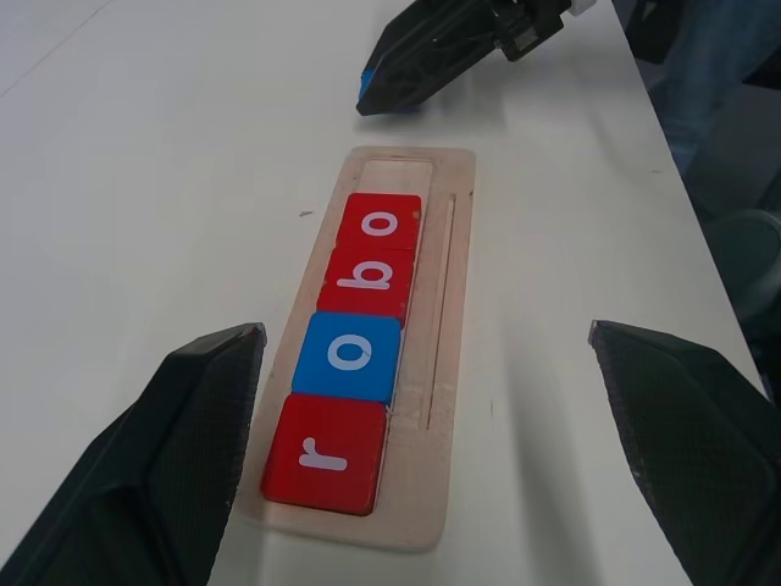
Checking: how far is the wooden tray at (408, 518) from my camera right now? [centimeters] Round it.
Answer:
11 centimeters
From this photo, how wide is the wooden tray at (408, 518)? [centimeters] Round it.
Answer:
5 centimeters
